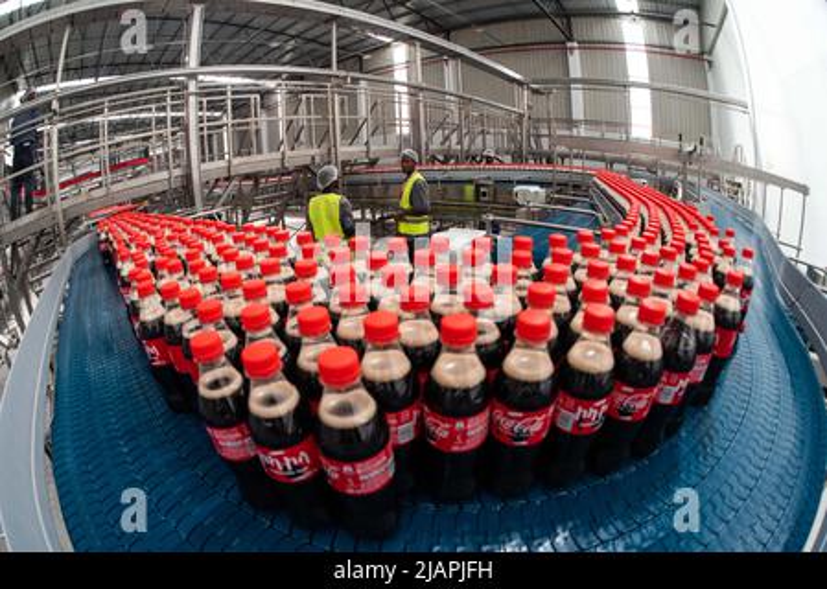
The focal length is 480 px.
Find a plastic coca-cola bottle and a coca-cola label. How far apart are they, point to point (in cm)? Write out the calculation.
Plastic coca-cola bottle: pixel (284, 437), depth ≈ 44.6 cm
Coca-cola label: pixel (361, 473), depth ≈ 43.5 cm
Difference across the image ≈ 8.0 cm
Depth difference = 44.6 - 43.5 = 1.1 cm
Straight-line distance = √(difference across the image² + depth difference²) = √(8.0² + 1.1²) = 8.1 cm
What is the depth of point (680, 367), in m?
0.509
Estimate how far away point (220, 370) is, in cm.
49.6
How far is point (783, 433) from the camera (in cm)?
59.7
